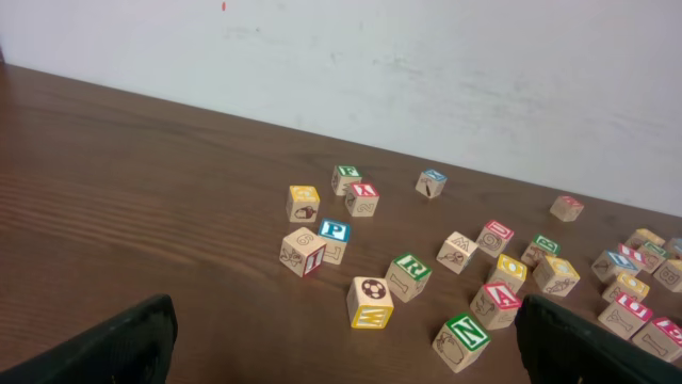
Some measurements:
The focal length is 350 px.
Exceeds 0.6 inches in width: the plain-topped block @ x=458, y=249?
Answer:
yes
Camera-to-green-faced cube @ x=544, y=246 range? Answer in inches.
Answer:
16.3
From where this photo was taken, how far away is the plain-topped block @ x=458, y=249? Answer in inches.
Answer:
14.6
